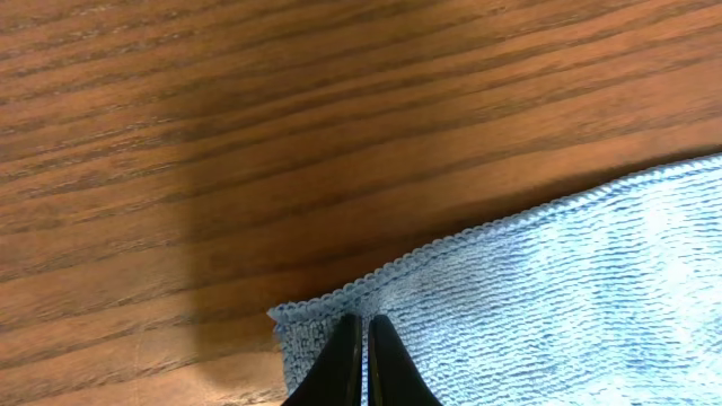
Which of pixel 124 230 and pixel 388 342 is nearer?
pixel 388 342

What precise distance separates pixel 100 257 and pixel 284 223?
0.048m

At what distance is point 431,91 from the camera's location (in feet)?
0.330

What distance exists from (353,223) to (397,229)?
1.3 cm

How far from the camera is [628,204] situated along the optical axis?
0.105m

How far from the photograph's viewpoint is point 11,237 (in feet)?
0.302

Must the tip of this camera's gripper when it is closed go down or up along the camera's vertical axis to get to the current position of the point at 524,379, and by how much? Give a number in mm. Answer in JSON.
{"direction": "down", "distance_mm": 18}

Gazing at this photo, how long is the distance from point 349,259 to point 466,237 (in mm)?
33

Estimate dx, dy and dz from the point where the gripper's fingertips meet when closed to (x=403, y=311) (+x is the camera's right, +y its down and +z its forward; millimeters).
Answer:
(12, -4, 7)

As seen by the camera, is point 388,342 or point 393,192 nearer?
point 388,342

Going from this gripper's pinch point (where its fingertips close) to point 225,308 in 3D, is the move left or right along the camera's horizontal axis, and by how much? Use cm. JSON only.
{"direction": "left", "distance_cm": 3.7}

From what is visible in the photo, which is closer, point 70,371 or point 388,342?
point 388,342

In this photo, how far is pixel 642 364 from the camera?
0.364ft

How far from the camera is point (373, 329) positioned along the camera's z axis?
0.273 ft

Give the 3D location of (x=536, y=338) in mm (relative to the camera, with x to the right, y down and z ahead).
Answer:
(51, 40, 107)

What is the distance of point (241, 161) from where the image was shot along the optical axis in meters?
0.097

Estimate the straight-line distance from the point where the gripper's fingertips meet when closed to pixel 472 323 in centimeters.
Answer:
3.3

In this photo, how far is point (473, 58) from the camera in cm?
10.1

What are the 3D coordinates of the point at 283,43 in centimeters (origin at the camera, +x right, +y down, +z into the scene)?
(-2.1, -4.2, 9.5)

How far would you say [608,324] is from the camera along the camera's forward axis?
0.109 metres

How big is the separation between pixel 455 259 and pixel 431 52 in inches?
2.26

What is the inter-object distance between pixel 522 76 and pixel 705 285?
85 millimetres

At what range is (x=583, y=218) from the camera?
0.339 feet

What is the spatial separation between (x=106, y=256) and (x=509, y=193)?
11.1cm

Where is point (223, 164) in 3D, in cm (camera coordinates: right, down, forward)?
(-3.7, -1.0, 9.6)
